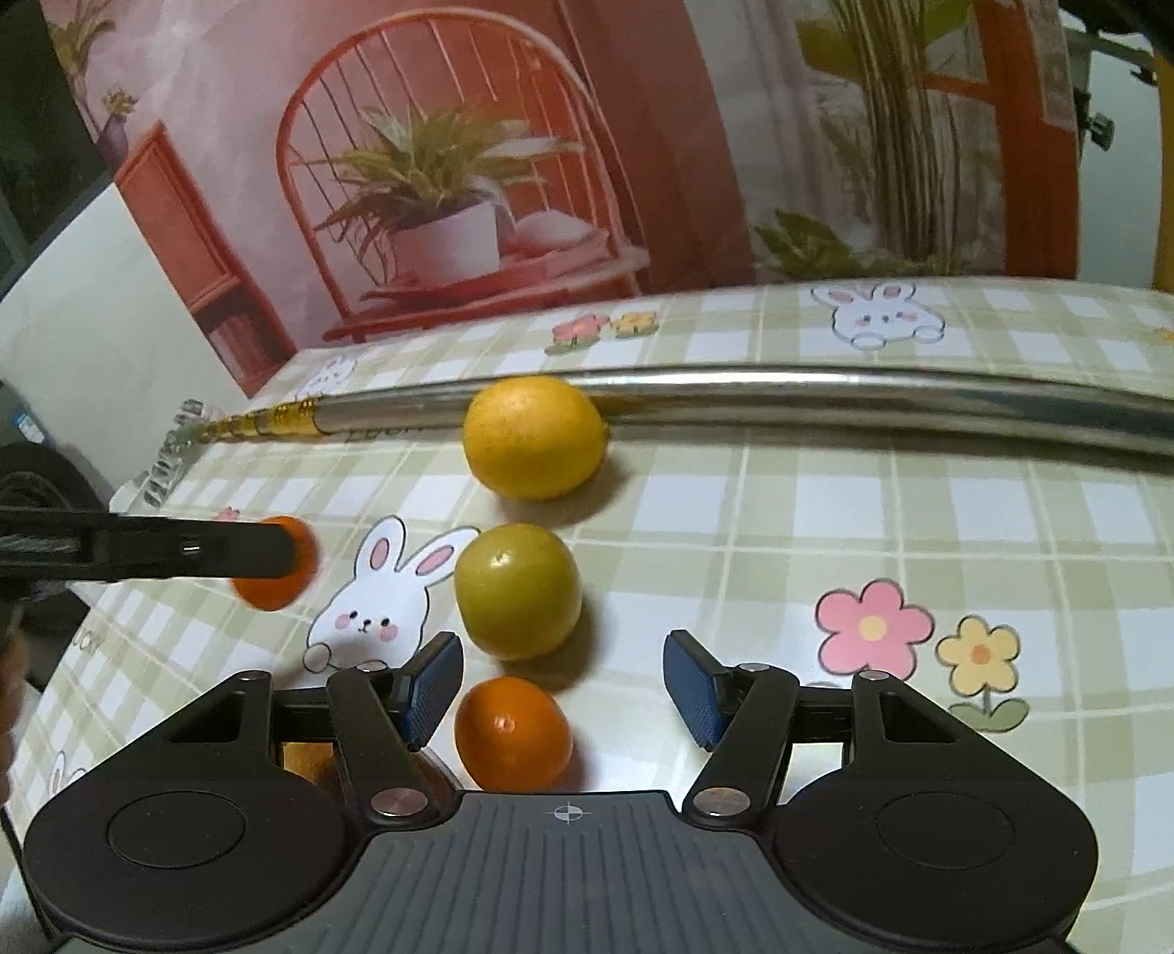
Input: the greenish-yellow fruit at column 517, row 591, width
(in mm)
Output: about 43 mm
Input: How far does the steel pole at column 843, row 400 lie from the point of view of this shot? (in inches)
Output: about 8 in
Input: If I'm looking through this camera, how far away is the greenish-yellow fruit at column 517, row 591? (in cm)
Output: about 18 cm
